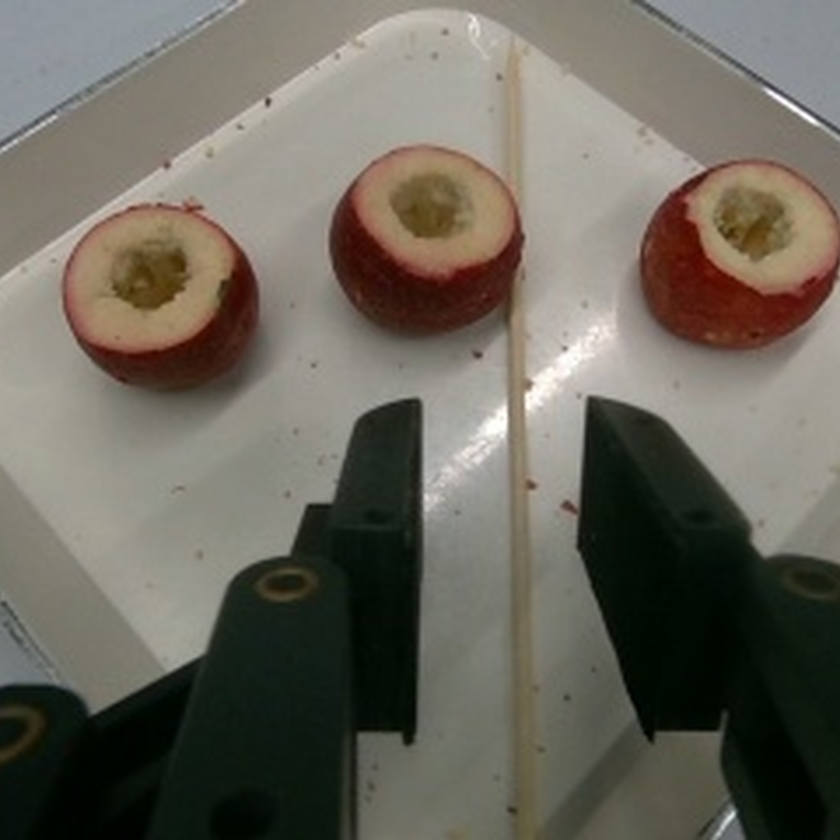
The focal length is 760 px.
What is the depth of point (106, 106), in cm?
13.6
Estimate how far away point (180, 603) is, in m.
0.12
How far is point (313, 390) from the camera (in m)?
0.13
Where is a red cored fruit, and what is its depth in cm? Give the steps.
Location: (159, 271)
Endpoints: (64, 295), (257, 295)
Size in pixels = 257 - 64 = 193 px
Physical size ≈ 2.9 cm
Distance from the camera = focal length * physical size / size in pixels = 760 * 2.9 / 193 = 11.4 cm
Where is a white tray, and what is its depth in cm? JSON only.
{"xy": [106, 495], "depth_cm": 12.1}
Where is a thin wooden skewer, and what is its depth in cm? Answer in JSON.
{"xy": [523, 698], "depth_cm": 11.0}
